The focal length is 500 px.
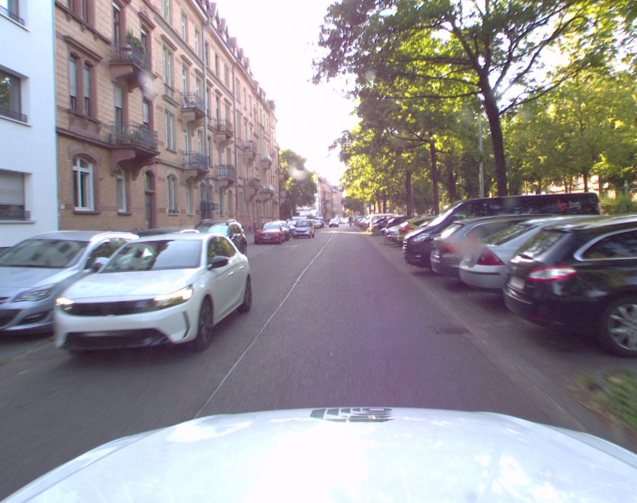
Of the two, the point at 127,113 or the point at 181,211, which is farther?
the point at 181,211

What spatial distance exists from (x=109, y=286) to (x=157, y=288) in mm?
543

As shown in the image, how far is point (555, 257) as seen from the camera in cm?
536

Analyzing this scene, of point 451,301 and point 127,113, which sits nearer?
point 451,301

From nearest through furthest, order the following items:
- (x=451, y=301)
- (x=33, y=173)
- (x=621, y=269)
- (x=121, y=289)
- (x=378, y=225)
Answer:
1. (x=621, y=269)
2. (x=121, y=289)
3. (x=451, y=301)
4. (x=33, y=173)
5. (x=378, y=225)

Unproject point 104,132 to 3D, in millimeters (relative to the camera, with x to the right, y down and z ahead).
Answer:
(-8846, -4924, 20889)

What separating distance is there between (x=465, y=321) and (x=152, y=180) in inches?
877

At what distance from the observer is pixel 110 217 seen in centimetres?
2146

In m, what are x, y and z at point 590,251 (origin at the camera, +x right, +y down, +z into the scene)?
(2.92, -0.01, 5.20)

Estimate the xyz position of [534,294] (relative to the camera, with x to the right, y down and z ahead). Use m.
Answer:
(2.43, 0.47, 5.53)

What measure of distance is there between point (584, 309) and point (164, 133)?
26.2 meters

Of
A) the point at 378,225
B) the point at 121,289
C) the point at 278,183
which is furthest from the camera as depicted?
the point at 278,183

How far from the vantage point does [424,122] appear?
77.5 ft

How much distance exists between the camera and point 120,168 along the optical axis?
22787mm

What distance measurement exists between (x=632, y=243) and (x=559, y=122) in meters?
29.6

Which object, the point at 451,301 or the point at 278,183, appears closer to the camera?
the point at 451,301

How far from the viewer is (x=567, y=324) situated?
207 inches

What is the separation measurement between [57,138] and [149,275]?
14.0m

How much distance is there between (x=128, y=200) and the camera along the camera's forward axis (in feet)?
76.5

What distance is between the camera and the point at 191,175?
30913 millimetres

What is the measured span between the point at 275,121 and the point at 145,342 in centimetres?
6972

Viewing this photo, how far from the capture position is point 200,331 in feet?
20.4

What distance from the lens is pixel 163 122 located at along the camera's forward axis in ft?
91.0
